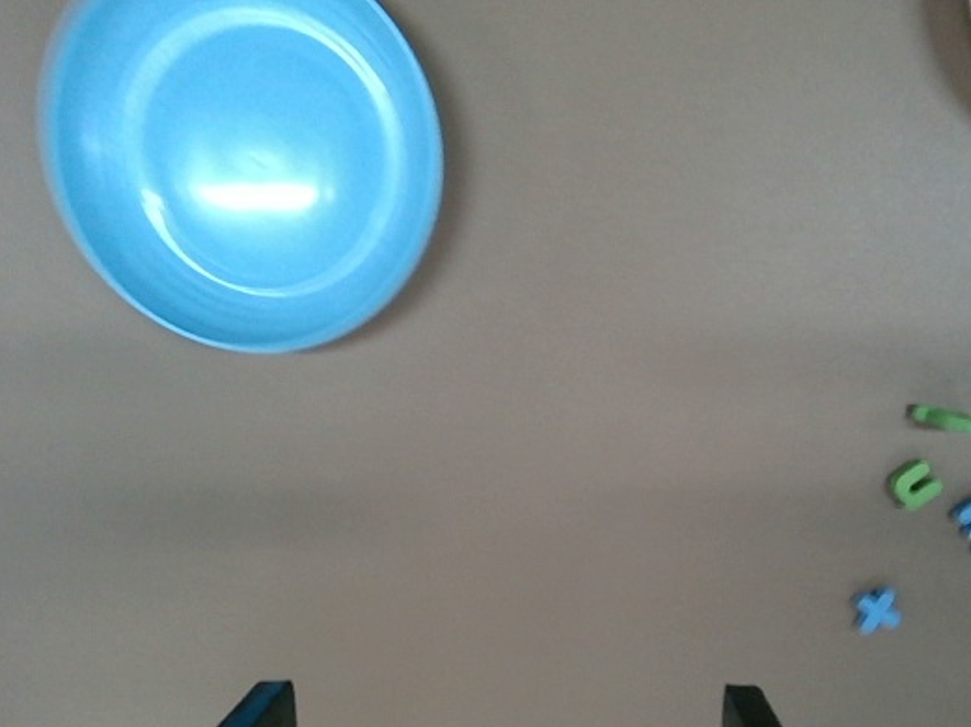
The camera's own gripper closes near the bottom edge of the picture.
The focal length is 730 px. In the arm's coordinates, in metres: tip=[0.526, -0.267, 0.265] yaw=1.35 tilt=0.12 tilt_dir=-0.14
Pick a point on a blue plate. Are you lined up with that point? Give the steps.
Blue plate: pixel (243, 153)
Going straight down, the gripper lands at: (531, 464)
Offset right in the picture ≈ -0.150 m
Offset up in the picture ≈ 0.175 m
Picture right, in the arm's axes = (cos(yaw), sin(yaw)) = (cos(1.35), sin(1.35)) = (0.219, 0.976)
Picture up, in the arm's axes = (-sin(yaw), cos(yaw)) = (-0.976, 0.219)
Move = offset right × picture right + offset up × picture up = -0.150 × (0.219, 0.976) + 0.175 × (-0.976, 0.219) = (-0.204, -0.108) m
New position = tip + move = (0.526, -0.267) + (-0.204, -0.108) = (0.322, -0.375) m
Length of the move = √((-0.204)² + (-0.108)²) = 0.231 m
Lined up (within 0.02 m)? 0.231 ≥ 0.02, so no
